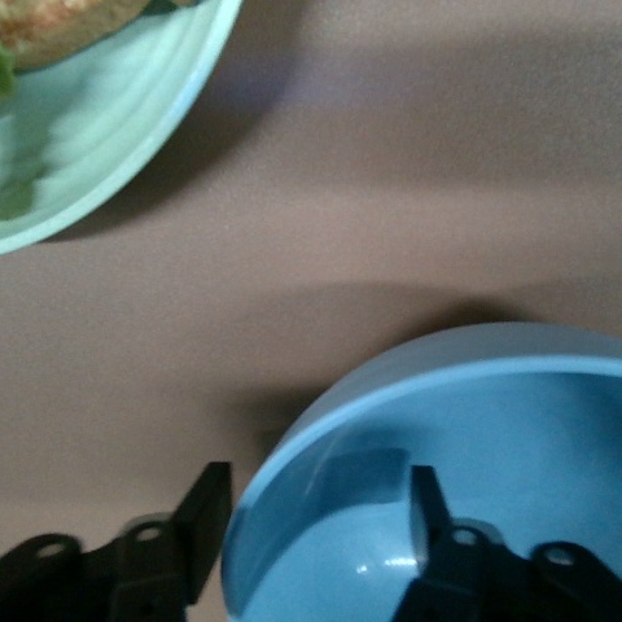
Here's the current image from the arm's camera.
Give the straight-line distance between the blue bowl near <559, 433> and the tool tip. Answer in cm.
7.9cm
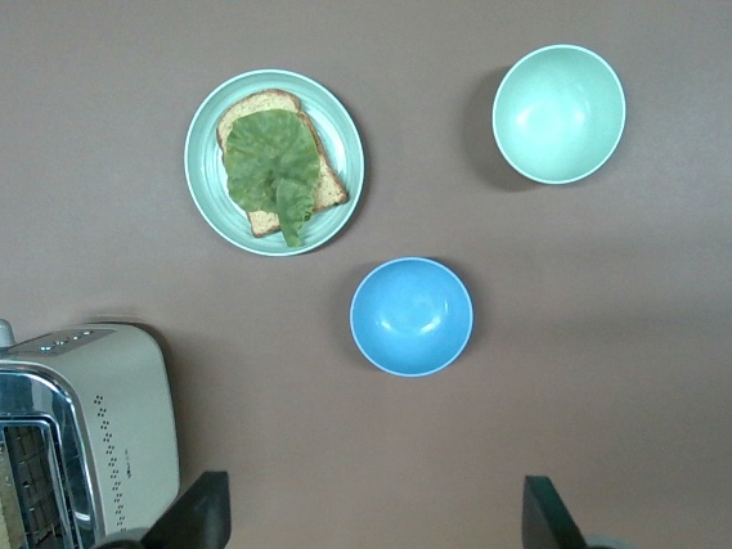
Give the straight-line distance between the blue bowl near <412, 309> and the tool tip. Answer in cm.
43.9cm
